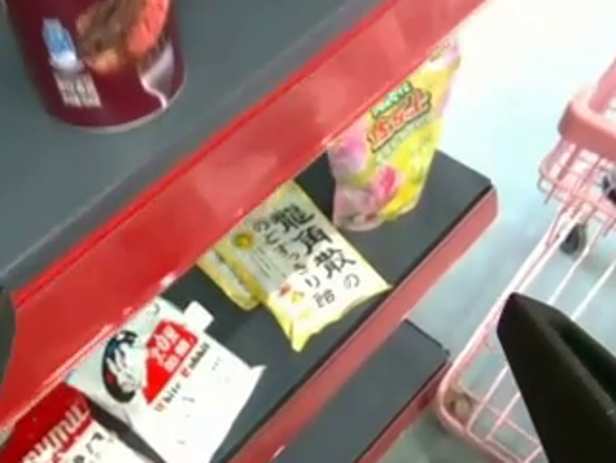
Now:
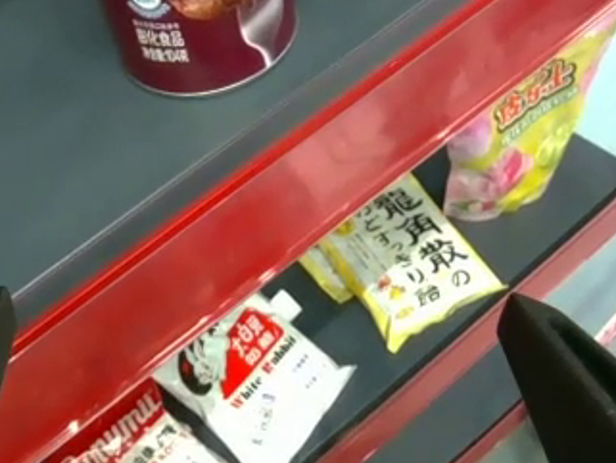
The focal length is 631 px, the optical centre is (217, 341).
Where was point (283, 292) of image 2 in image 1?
[195, 304]
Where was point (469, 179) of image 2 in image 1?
[352, 194]
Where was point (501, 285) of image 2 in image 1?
[387, 285]
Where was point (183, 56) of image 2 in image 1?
[95, 99]
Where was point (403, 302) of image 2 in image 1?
[303, 305]
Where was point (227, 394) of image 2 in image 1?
[150, 400]
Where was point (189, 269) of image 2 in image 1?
[111, 271]
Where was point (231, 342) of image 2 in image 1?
[150, 352]
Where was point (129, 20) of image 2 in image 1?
[49, 72]
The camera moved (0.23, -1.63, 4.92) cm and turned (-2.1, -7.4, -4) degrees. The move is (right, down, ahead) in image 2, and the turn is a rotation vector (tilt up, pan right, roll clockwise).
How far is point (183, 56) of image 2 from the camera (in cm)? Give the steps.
Same point in image 1: (95, 99)
Lens distortion: small
Without the rotation = (95, 99) rotated by (2.1, 7.4, 4) degrees = (195, 71)
Shift in y = 71 - 56 = 15 px
Pixels from centre = 71 - 341 = -270 px
Depth = (focal length * move down - pixels from centre * move ahead) / shift = (631 * (-1.63) - (-270) * 4.92) / 15 = (-1028.53 - (-1328.4)) / 15 = 299.87 / 15 = 20.0 cm
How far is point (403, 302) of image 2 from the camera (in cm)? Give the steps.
Same point in image 1: (303, 305)
Lens distortion: small
Without the rotation = (303, 305) rotated by (2.1, 7.4, 4) degrees = (391, 290)
Shift in x = 391 - 403 = -12 px
Pixels from centre = 391 - 217 = 174 px
Depth = (focal length * move right - pixels from centre * move ahead) / shift = (631 * 0.23 - 174 * 4.92) / (-12) = (145.13 - 856.08) / (-12) = -710.95 / (-12) = 59.2 cm
